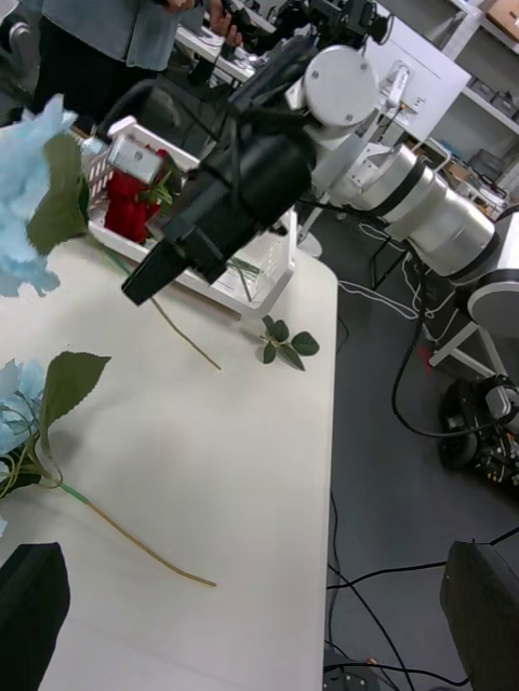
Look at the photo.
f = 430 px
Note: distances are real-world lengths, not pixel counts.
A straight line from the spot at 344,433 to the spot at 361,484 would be 0.8 feet long.
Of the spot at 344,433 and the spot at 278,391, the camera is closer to the spot at 278,391.
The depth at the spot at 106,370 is 1.7 feet.
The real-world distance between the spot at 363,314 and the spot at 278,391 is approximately 7.5 feet.
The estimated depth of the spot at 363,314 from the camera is 9.2 feet.
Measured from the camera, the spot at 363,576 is 4.6 feet away.
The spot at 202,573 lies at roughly 1.3 feet from the camera.
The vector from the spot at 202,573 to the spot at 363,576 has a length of 4.0 feet.
